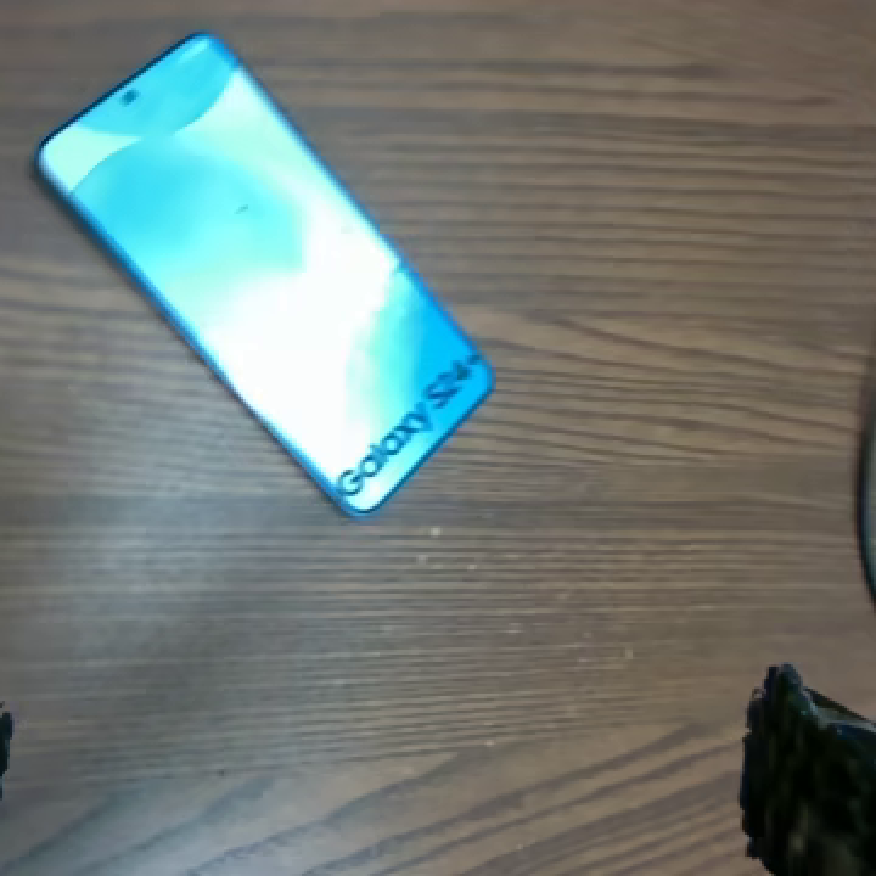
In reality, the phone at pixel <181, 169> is 3 inches wide.
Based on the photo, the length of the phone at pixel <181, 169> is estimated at 6 inches.
